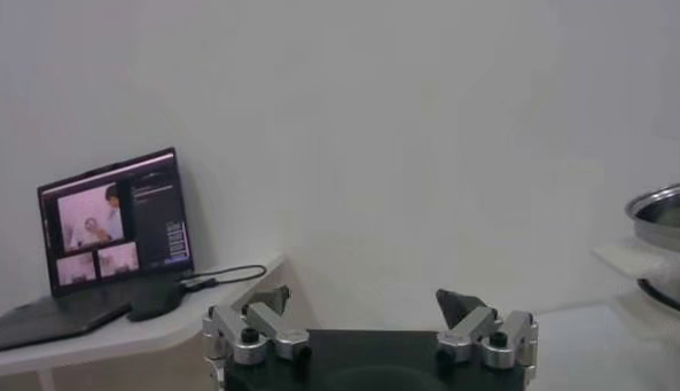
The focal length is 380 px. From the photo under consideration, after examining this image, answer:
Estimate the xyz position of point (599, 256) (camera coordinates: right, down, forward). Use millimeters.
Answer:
(256, 60, 363)

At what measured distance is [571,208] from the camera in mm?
663

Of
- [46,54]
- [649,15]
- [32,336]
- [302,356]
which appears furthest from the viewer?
[46,54]

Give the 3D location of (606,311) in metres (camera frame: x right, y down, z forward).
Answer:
(0.456, 0.198, 0.628)

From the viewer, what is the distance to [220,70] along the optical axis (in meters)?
0.77

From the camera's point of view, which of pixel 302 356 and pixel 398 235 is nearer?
pixel 302 356

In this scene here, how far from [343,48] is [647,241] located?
22.40 inches

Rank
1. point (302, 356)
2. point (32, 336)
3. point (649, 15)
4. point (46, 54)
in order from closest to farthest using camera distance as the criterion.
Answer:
1. point (302, 356)
2. point (32, 336)
3. point (649, 15)
4. point (46, 54)

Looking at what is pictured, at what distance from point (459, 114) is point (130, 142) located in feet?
2.23

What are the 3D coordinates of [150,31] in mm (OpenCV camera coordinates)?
(-390, -338, 794)

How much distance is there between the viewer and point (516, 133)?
0.67 meters

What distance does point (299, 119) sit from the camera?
0.74 meters

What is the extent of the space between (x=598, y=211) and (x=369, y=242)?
41.2 cm

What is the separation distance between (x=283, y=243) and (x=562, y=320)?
20.78 inches

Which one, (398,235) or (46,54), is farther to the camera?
(46,54)

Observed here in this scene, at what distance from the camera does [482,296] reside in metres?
0.70

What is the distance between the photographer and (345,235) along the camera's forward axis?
0.74 metres

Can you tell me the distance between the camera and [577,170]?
65.7 cm

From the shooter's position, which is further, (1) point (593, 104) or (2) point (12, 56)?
(2) point (12, 56)

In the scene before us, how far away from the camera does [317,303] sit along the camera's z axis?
76.0 centimetres

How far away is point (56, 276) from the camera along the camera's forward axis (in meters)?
0.81

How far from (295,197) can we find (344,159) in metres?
0.12

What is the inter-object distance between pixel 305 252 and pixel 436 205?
272mm
